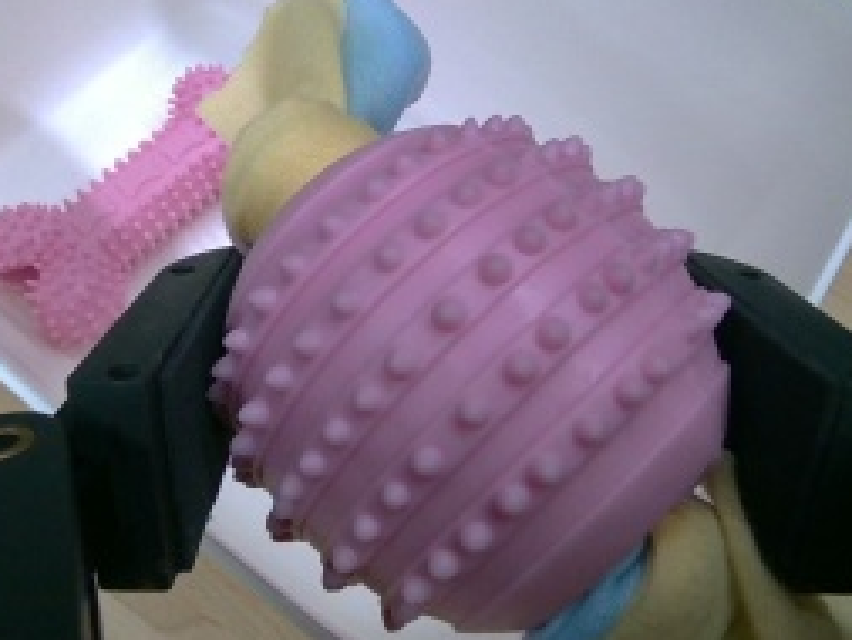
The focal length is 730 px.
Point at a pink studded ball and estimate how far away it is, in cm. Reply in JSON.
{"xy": [473, 375], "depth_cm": 6.4}
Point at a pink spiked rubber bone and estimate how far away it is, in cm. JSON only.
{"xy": [69, 250], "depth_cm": 24.7}
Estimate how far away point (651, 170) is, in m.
0.239
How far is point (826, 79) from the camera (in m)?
0.177
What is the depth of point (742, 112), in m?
0.202
